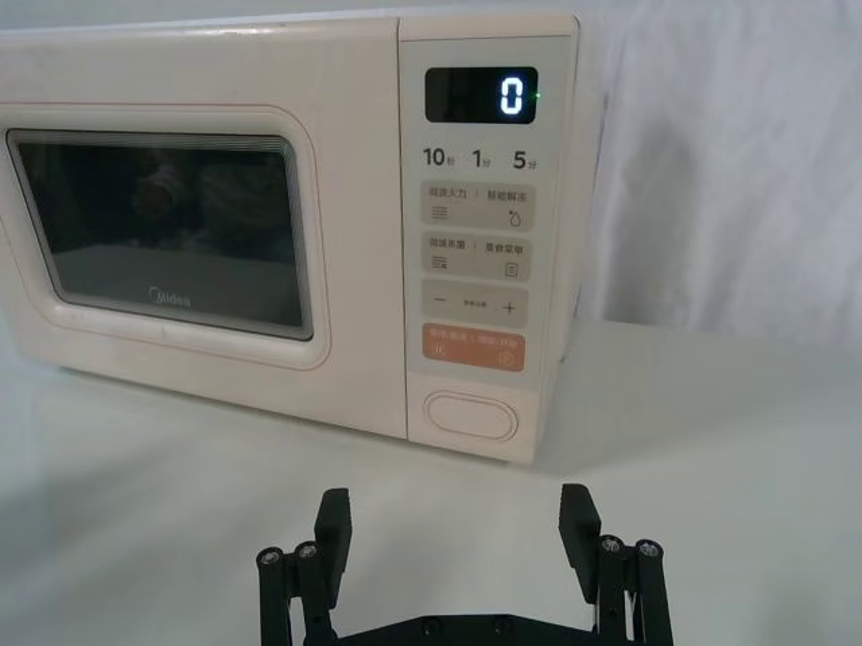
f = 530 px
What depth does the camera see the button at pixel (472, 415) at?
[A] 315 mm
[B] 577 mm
A
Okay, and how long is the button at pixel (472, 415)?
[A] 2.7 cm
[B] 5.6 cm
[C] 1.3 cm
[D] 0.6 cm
B
